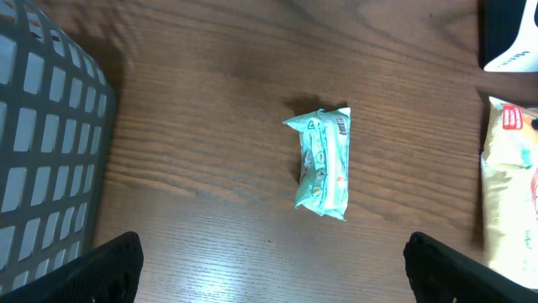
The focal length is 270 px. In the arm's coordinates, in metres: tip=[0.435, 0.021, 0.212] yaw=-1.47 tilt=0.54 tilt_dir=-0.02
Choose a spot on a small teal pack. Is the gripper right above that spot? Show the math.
Small teal pack: pixel (322, 126)
Going straight down, the gripper lands at: (255, 197)
Gap right in the picture ≈ 0.066 m
Gap up in the picture ≈ 0.076 m
Picture right, in the arm's axes = (cos(yaw), sin(yaw)) = (cos(-1.47), sin(-1.47)) = (0.101, -0.995)
Picture up, in the arm's axes = (-sin(yaw), cos(yaw)) = (0.995, 0.101)
Move = gap right · picture right + gap up · picture up = 0.066 · (0.101, -0.995) + 0.076 · (0.995, 0.101) = (0.082, -0.058) m
Target = tip + move = (0.435, 0.021) + (0.082, -0.058) = (0.517, -0.037) m
Distance to move = √(0.082² + (-0.058)²) = 0.100 m
Lined up (within 0.02 m)? 0.100 ≥ 0.02, so no
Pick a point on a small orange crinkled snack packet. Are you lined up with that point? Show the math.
Small orange crinkled snack packet: pixel (508, 159)
Going straight down, the gripper lands at: (255, 197)
Gap right in the picture ≈ 0.294 m
Gap up in the picture ≈ 0.048 m
Picture right, in the arm's axes = (cos(yaw), sin(yaw)) = (cos(-1.47), sin(-1.47)) = (0.101, -0.995)
Picture up, in the arm's axes = (-sin(yaw), cos(yaw)) = (0.995, 0.101)
Move = gap right · picture right + gap up · picture up = 0.294 · (0.101, -0.995) + 0.048 · (0.995, 0.101) = (0.077, -0.288) m
Target = tip + move = (0.435, 0.021) + (0.077, -0.288) = (0.512, -0.267) m
Distance to move = √(0.077² + (-0.288)²) = 0.298 m
Lined up (within 0.02 m)? 0.298 ≥ 0.02, so no
